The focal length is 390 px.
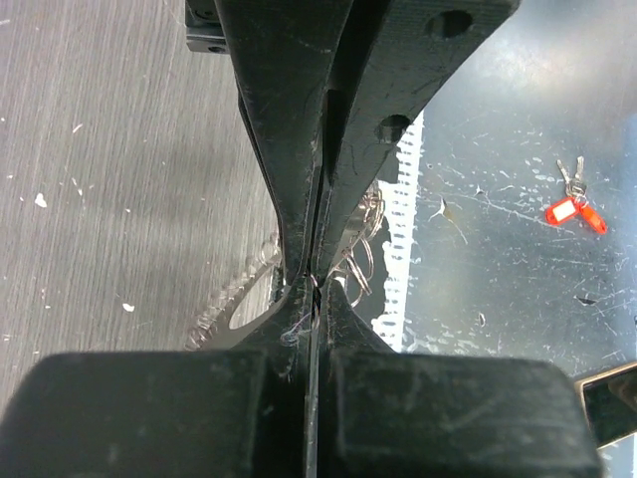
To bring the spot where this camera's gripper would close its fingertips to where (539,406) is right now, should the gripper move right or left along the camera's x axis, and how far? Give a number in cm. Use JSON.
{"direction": "right", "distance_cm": 2.1}

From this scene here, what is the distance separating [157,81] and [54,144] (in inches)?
3.85

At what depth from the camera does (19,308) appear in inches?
11.50

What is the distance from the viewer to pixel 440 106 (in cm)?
41.8

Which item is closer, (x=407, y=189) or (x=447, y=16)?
(x=447, y=16)

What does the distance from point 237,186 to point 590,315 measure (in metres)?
0.44

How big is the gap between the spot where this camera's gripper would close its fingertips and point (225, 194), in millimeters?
219

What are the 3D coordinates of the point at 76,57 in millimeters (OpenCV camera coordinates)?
(-198, -150, 315)

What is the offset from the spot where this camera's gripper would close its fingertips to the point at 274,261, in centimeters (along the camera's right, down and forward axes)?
(-3.8, 0.2, 20.5)

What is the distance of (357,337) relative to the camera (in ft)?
0.29

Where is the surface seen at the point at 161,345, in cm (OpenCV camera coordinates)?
(-13.0, 8.6, 32.1)

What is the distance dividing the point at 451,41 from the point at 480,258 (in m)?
0.38

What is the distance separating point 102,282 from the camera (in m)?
0.31

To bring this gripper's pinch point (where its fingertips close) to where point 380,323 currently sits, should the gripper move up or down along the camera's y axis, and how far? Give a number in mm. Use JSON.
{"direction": "down", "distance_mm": 63}

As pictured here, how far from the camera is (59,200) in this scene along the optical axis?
0.30 metres

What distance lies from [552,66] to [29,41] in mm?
545

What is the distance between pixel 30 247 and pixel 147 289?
9.1 cm

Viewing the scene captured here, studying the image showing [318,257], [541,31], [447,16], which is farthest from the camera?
[541,31]

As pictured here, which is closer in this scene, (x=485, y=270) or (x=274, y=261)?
(x=274, y=261)

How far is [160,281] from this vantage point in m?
0.32

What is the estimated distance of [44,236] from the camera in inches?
11.81

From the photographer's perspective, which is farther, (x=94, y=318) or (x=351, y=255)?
(x=351, y=255)

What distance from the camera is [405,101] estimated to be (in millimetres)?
88

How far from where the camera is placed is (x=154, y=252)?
32.4 cm

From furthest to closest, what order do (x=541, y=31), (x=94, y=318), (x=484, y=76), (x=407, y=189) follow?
1. (x=541, y=31)
2. (x=484, y=76)
3. (x=407, y=189)
4. (x=94, y=318)

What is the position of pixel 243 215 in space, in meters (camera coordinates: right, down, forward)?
(-0.067, -0.022, 0.348)

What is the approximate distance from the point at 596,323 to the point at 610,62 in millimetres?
337
